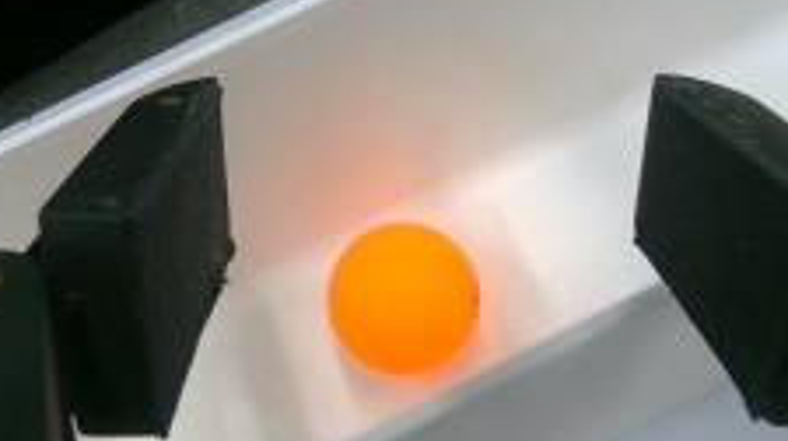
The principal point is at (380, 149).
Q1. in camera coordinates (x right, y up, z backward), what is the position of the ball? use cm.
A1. (0.6, -3.9, -20.4)

